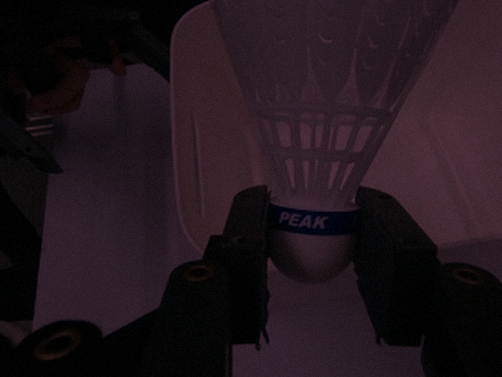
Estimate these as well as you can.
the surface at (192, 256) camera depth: 31.3 centimeters
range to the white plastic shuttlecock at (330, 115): 6.7 centimeters
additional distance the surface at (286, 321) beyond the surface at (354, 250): 19.3 centimeters
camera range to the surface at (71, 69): 29.7 centimeters
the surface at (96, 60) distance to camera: 27.3 centimeters
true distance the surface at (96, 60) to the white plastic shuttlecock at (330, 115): 25.6 centimeters
